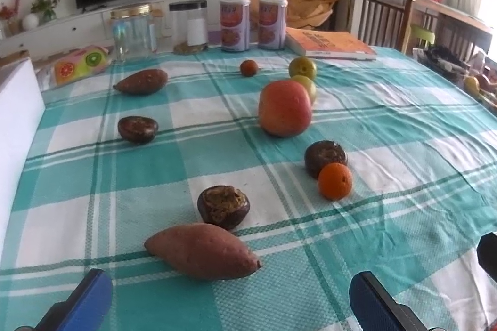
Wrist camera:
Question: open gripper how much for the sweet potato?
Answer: 0.040 m.

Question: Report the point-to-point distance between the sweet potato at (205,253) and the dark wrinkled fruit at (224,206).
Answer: 0.053 m.

